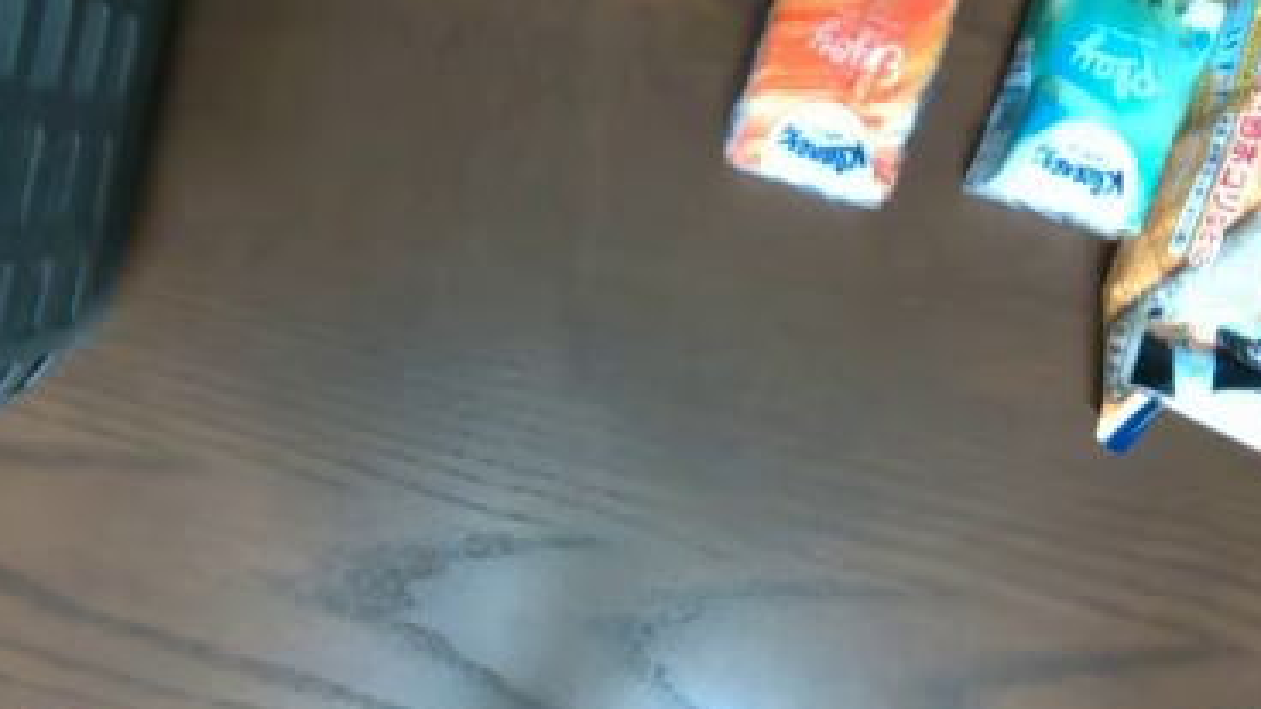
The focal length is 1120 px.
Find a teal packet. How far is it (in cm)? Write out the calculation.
Position in the image: (1122, 32)
Edge pixels: (1011, 66), (1178, 128)
Apparent size = √((1178 - 1011)² + (128 - 66)²) = 178 px
True size ≈ 5.2 cm
Depth = focal length · true size / apparent size = 1120 · 5.2 / 178 = 32.7 cm
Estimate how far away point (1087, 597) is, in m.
0.38
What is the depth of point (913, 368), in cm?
37.4
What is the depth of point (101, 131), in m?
0.33
